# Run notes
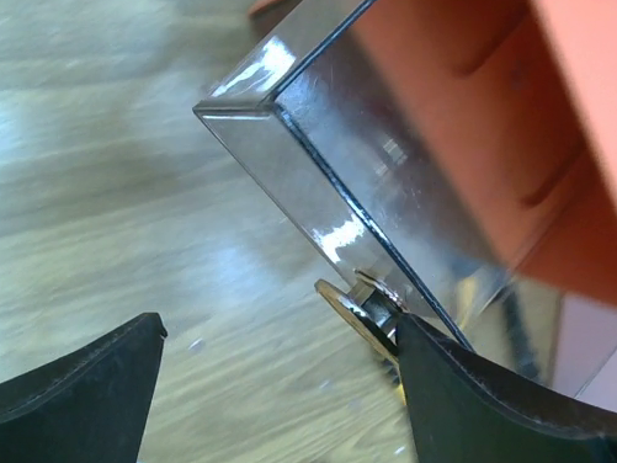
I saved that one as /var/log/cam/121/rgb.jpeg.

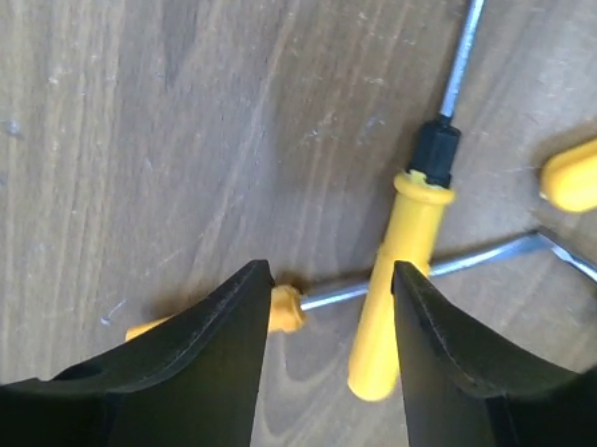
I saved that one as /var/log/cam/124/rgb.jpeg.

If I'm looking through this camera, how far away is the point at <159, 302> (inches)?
8.3 inches

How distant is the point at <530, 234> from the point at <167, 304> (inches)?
5.5 inches

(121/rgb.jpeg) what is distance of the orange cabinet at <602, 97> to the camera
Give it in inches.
5.3 inches

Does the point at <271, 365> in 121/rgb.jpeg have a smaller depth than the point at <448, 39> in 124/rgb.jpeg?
no

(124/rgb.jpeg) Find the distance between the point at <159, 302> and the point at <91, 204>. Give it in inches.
1.8 inches

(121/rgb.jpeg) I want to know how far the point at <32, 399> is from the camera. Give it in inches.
3.2 inches

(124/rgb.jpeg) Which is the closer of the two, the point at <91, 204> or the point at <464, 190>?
the point at <464, 190>

